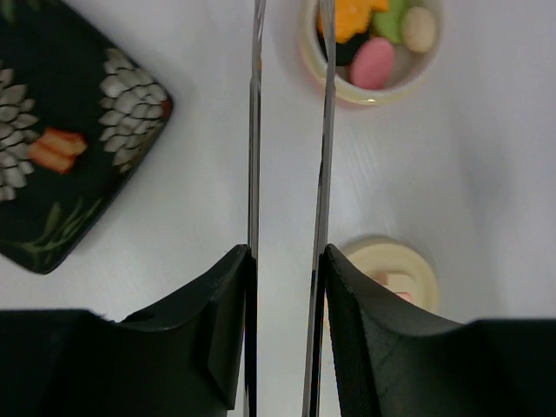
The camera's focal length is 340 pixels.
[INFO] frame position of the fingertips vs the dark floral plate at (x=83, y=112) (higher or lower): lower
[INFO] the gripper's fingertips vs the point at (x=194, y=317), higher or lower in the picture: higher
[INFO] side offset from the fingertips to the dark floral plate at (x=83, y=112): 6.7 in left
